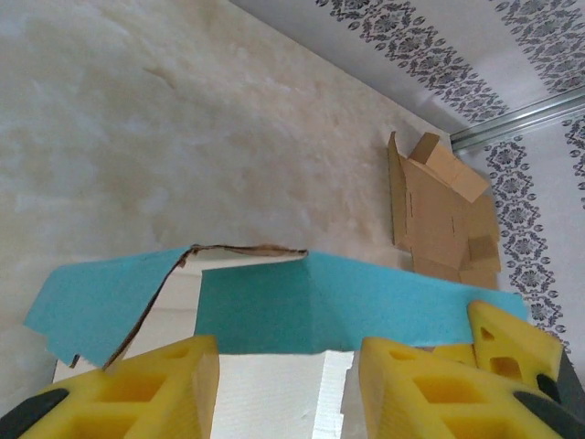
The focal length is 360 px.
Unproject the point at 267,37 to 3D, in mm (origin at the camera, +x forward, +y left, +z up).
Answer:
(389, 21, 202)

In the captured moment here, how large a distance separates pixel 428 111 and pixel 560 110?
0.234 meters

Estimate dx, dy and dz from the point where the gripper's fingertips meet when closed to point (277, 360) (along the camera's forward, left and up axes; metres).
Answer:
(0.216, 0.009, -0.085)

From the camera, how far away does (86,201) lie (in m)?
0.231

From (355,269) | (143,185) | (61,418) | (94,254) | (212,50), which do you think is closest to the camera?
(61,418)

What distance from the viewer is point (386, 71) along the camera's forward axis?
1.751 feet

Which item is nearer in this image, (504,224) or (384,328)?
(384,328)

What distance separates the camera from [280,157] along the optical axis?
0.365m

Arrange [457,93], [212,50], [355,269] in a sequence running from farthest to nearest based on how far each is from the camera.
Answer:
[457,93] → [212,50] → [355,269]

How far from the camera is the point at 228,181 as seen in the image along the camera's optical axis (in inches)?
12.36

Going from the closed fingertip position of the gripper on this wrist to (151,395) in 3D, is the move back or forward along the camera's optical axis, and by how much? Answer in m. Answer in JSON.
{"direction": "back", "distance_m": 0.021}

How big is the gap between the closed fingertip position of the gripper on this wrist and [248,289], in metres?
0.020

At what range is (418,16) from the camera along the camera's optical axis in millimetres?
435

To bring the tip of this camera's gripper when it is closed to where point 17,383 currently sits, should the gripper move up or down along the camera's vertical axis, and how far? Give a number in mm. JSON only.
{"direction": "down", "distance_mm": 52}

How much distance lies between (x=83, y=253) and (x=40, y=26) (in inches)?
5.99

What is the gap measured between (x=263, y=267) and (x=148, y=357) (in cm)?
3.6

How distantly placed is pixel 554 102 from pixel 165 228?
0.715 meters

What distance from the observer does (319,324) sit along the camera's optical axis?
3.51 inches

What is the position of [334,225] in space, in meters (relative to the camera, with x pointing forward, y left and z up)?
(0.403, -0.053, -0.003)

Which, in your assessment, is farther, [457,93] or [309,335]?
[457,93]

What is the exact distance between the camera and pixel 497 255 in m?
0.634

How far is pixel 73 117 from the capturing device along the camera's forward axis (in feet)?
0.776

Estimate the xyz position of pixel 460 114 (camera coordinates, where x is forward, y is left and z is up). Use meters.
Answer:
(0.679, -0.331, 0.205)

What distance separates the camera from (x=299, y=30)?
0.433m

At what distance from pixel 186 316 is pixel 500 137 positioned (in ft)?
2.348

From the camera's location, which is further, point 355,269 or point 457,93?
point 457,93

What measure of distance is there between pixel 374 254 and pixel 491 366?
0.301 meters
